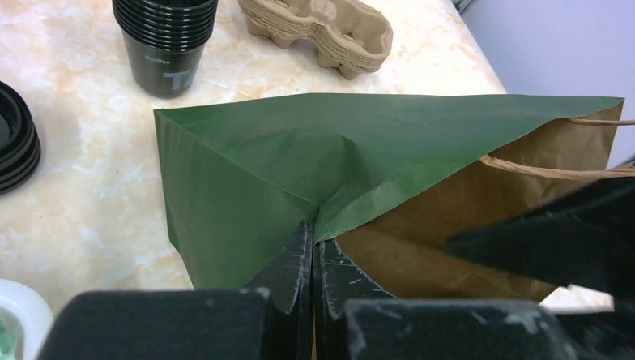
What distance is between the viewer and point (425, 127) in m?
0.165

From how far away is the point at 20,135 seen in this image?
271 millimetres

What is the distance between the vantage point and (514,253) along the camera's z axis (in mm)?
177

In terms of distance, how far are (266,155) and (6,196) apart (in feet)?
0.912

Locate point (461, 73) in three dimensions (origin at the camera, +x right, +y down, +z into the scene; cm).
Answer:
(27.3, -20.3, 67.0)

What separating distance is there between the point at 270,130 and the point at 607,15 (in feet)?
2.382

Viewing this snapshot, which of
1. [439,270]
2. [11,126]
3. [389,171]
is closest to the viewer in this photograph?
[389,171]

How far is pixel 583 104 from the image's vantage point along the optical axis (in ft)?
0.640

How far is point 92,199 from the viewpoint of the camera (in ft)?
1.064

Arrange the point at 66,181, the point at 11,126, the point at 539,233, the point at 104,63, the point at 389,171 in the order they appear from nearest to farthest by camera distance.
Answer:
1. the point at 389,171
2. the point at 539,233
3. the point at 11,126
4. the point at 66,181
5. the point at 104,63

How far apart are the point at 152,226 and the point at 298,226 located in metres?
0.252

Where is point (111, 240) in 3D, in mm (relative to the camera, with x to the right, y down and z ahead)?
(-190, 55, 316)

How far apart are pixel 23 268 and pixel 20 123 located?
11.9 cm

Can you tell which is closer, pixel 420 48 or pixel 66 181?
pixel 66 181

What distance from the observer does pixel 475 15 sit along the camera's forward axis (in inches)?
32.18

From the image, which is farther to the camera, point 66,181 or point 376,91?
point 376,91

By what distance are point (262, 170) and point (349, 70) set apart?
0.383 meters

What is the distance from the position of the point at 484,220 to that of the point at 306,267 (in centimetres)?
13.7

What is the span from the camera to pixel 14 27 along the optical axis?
365mm

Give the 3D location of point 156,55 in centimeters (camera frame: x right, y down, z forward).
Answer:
(-15.0, -11.6, 32.5)

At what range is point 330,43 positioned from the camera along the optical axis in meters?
0.461

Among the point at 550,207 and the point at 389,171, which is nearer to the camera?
the point at 389,171

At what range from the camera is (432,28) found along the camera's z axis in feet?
2.300
